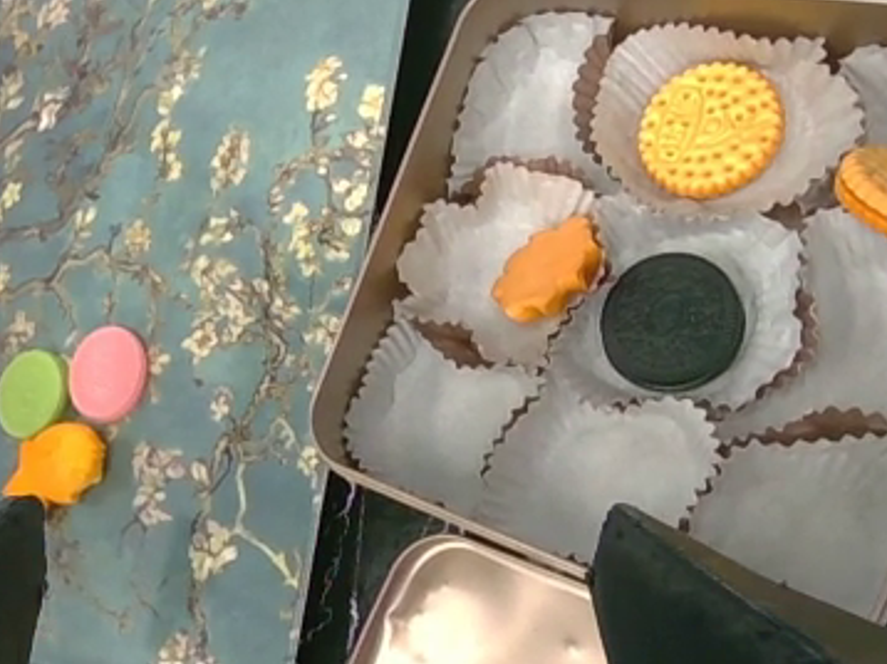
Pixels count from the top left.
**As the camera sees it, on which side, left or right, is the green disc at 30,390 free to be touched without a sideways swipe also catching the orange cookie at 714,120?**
left

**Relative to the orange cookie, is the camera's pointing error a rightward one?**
no

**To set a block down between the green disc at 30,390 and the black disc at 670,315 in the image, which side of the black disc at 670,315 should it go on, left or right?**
left

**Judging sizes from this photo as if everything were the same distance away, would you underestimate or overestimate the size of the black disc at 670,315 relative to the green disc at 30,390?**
overestimate

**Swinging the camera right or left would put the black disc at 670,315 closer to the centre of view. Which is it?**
right

